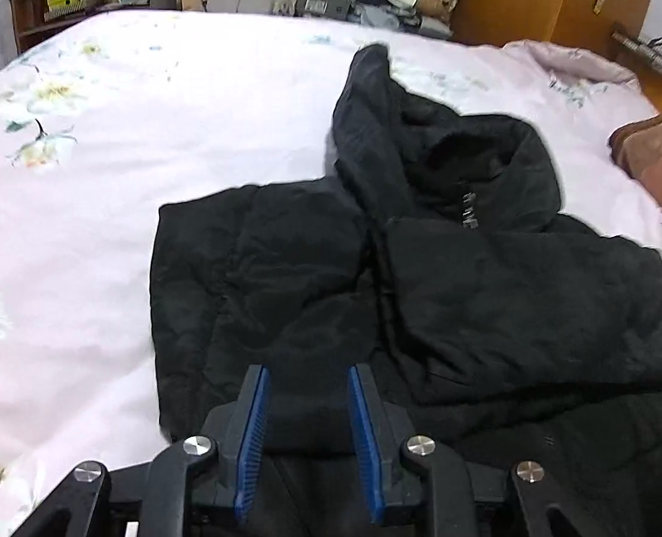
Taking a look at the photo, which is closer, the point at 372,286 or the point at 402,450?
the point at 402,450

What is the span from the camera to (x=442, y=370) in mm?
178

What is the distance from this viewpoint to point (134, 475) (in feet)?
0.209

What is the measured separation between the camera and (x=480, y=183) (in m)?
0.322

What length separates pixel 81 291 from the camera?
0.681ft

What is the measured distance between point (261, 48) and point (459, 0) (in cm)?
153.1

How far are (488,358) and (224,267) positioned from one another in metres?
0.150

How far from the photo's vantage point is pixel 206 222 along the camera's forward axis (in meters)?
0.209

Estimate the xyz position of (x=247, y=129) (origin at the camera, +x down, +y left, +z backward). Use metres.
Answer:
(-0.152, 0.089, -0.374)

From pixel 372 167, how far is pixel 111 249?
0.219 metres

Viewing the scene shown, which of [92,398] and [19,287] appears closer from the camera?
[92,398]

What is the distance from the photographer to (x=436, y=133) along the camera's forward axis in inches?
13.00

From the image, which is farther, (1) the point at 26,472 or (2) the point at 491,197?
(2) the point at 491,197

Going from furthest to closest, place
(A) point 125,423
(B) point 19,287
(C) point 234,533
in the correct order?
1. (B) point 19,287
2. (A) point 125,423
3. (C) point 234,533

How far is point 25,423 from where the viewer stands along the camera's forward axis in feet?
0.467

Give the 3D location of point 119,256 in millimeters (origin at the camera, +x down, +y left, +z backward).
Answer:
(-9, 151, -234)

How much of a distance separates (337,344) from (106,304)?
153mm

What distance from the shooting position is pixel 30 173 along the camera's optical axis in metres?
0.259

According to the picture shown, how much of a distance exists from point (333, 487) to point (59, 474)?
0.482 ft

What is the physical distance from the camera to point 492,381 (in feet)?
0.596

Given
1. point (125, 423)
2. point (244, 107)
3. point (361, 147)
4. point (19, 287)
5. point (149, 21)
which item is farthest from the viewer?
point (149, 21)

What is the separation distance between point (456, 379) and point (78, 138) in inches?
15.98

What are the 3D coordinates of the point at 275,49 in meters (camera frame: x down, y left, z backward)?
(-0.411, 0.095, -0.595)
